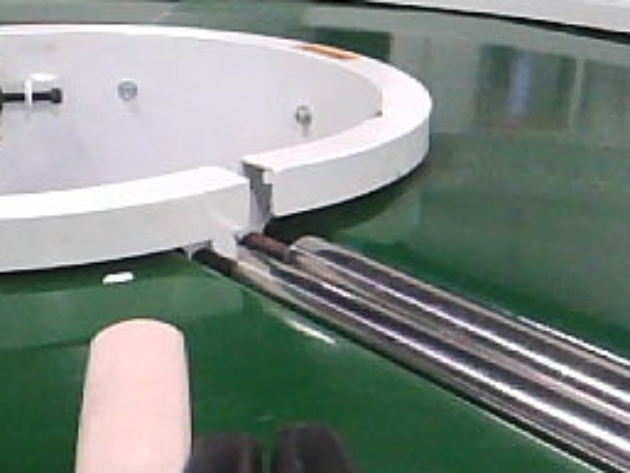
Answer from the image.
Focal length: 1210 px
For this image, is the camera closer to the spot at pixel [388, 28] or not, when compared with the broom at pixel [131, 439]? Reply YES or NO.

NO

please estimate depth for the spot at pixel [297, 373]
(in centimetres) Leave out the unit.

57.5

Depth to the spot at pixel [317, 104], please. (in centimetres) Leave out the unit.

109.9

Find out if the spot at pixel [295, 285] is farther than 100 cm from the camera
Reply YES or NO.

NO

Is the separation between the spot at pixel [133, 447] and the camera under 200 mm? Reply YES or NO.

NO

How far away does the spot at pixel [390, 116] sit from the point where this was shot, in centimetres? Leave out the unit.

89.6

